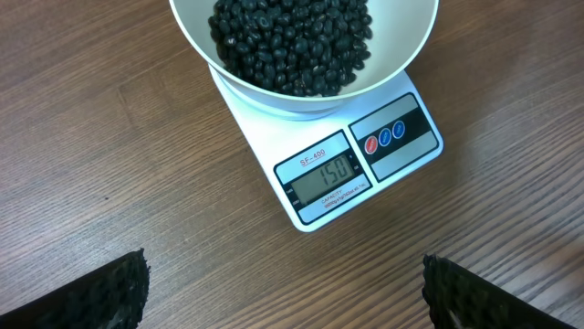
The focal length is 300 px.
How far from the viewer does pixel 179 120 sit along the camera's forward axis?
26.3 cm

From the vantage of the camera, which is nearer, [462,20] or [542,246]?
[542,246]

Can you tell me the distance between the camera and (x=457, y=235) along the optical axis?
0.884 ft

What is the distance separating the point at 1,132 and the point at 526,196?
1.561ft

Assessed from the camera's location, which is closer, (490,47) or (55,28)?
(55,28)

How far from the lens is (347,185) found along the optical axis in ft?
0.81

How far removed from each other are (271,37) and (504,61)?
24.6 centimetres

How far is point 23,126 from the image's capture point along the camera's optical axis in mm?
250

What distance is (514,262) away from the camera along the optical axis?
0.27 meters

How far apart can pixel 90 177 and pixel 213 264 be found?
0.418 ft

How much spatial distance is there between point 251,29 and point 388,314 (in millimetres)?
256

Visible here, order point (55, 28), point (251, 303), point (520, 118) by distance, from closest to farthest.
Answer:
point (251, 303) → point (55, 28) → point (520, 118)

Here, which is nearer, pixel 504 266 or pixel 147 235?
pixel 147 235

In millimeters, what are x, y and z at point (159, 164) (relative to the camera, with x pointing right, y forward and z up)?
(-116, 256, 1)

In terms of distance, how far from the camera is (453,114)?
0.29 metres

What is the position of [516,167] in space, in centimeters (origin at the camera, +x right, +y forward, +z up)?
(21.7, 28.4, -0.2)

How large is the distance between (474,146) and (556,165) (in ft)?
0.28

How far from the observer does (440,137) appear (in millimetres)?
262

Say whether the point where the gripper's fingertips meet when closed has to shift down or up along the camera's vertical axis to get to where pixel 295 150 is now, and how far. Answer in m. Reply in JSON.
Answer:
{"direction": "up", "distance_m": 0.046}

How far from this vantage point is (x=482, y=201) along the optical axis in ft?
0.91

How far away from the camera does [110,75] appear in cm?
26.4

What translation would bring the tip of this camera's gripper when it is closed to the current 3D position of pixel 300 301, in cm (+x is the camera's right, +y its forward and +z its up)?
(0.7, 15.4, -8.1)

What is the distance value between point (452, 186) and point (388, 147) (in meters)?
0.08

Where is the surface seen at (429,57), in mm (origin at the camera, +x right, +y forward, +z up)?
(135, 293, 107)

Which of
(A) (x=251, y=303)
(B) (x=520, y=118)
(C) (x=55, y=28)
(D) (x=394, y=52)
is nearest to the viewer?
(D) (x=394, y=52)

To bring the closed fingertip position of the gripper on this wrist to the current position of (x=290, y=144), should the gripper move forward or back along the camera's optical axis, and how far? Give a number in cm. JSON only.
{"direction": "forward", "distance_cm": 14.8}

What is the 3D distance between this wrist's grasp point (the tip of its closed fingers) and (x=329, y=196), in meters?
0.15
